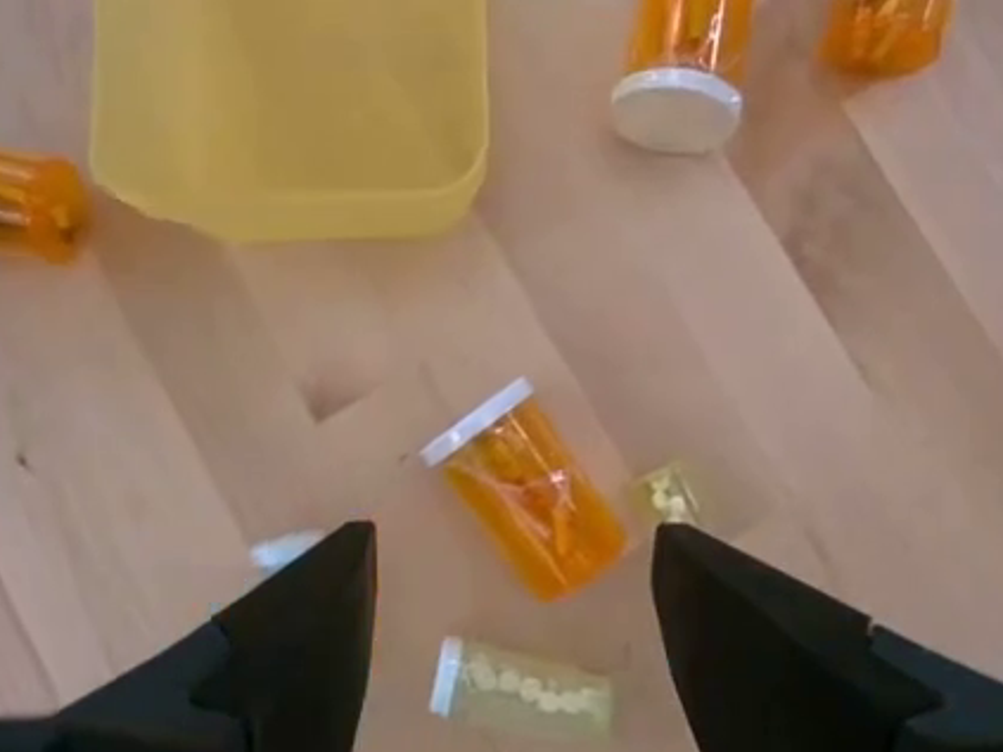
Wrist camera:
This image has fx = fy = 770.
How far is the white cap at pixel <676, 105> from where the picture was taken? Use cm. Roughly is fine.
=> 27 cm.
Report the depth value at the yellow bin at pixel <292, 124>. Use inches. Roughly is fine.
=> 12 in.
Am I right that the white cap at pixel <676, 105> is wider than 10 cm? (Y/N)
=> N.
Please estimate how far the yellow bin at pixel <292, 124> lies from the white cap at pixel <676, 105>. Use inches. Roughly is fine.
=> 6 in.
